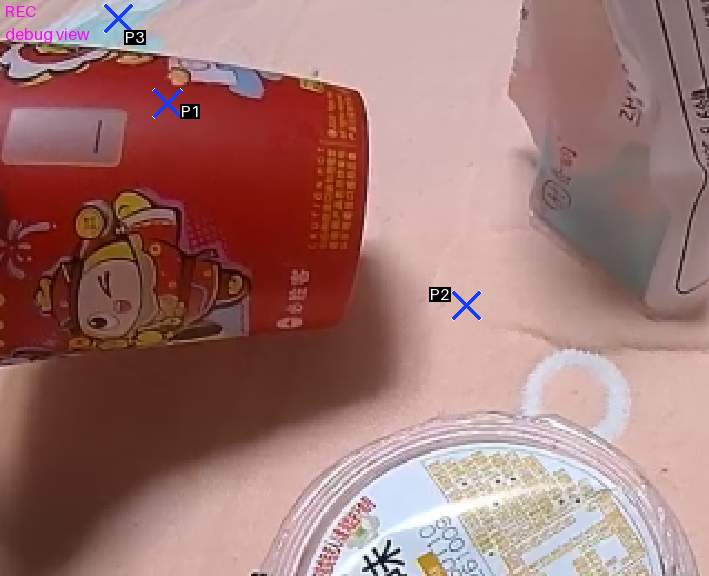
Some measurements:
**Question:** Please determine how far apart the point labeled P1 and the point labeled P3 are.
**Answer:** 33.1 cm

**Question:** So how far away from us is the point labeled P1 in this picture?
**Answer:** 11.3 cm

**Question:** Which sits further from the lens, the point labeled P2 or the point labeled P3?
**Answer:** the point labeled P3

